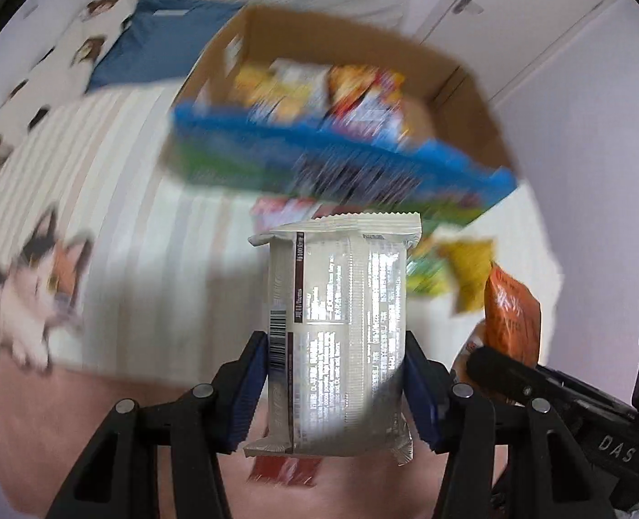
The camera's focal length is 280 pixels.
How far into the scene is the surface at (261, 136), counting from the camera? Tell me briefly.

The camera is 8.9 inches from the surface at (261, 136).

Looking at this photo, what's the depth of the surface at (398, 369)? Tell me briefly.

Its depth is about 4.1 inches.

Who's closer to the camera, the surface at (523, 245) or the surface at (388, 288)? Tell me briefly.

The surface at (388, 288) sits closer.

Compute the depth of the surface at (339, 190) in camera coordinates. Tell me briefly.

That's 12.1 inches.

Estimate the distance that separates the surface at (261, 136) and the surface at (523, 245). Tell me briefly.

That's roughly 17.1 inches.

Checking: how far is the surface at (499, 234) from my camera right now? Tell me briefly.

14.4 inches or so.

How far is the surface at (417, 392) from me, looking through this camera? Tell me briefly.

3.4 inches from the camera.

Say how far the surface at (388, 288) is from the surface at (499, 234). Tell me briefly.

approx 14.1 inches

